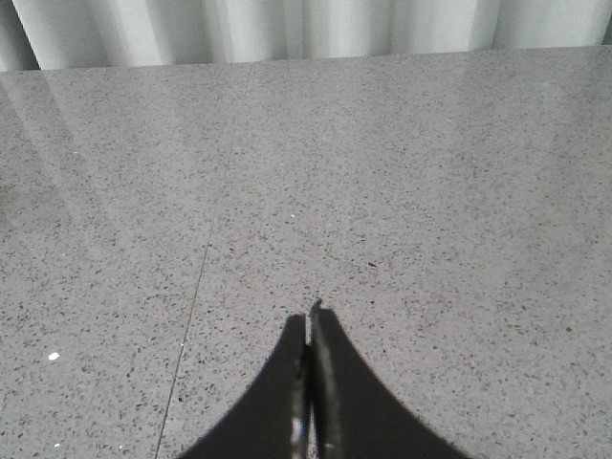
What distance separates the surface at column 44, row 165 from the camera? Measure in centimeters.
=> 45.4
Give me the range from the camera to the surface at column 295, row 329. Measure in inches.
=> 4.0
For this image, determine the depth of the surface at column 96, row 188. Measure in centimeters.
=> 42.2
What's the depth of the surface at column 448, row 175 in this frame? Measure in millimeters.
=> 412
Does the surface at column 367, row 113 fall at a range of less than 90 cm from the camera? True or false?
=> True.
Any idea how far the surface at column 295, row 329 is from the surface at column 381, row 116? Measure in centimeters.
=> 42.1
